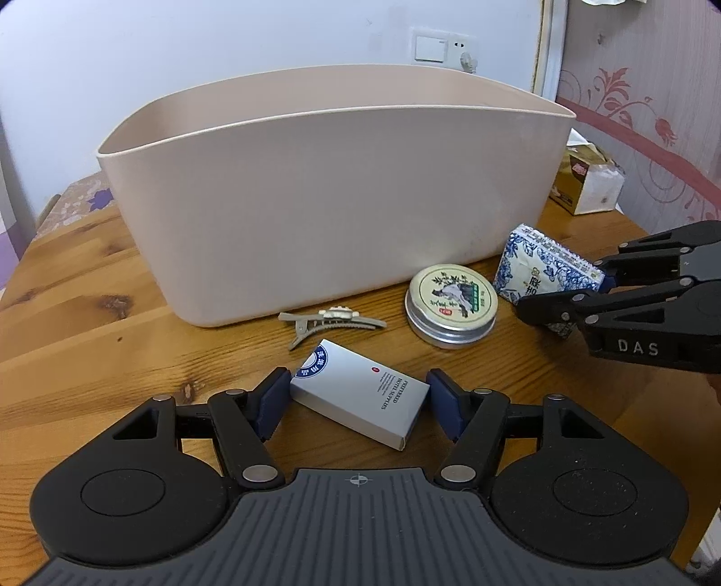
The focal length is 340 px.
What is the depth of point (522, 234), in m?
0.185
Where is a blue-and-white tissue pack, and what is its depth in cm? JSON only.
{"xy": [541, 270], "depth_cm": 17.9}
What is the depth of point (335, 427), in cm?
14.6
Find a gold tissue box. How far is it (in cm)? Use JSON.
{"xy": [586, 185], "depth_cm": 27.9}
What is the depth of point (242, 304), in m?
0.176
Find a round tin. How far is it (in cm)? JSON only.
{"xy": [450, 304], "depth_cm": 18.3}
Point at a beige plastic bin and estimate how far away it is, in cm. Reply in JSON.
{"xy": [334, 198], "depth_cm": 14.4}
